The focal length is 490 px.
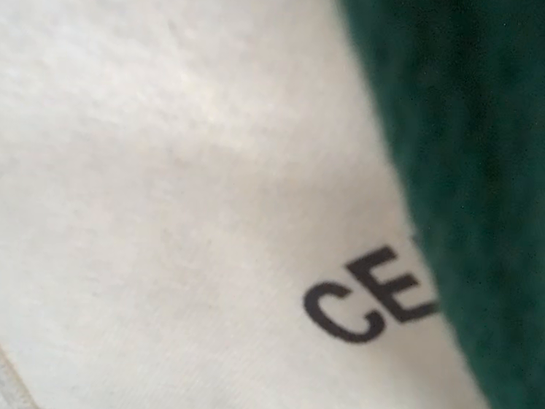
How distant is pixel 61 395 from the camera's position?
0.323 ft

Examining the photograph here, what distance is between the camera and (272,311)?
0.234ft

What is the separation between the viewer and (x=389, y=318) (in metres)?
0.067

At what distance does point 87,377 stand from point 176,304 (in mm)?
31

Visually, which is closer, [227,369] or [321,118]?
[321,118]

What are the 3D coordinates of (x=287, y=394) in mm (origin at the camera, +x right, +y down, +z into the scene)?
(3, 31, 81)

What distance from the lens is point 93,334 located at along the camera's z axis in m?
0.085

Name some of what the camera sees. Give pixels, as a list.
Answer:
- green handle (495, 190)

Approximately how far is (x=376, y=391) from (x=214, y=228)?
3.6cm

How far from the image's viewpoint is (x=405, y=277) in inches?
2.45

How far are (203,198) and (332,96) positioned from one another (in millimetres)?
20

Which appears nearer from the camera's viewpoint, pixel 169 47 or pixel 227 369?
pixel 169 47

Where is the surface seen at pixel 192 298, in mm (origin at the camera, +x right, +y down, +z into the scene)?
(-11, 14, 74)

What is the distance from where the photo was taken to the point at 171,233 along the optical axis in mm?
68

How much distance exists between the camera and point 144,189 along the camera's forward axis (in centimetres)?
6.6

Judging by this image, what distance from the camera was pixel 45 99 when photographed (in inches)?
2.52

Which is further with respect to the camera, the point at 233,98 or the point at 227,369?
the point at 227,369

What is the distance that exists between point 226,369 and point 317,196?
0.037 meters
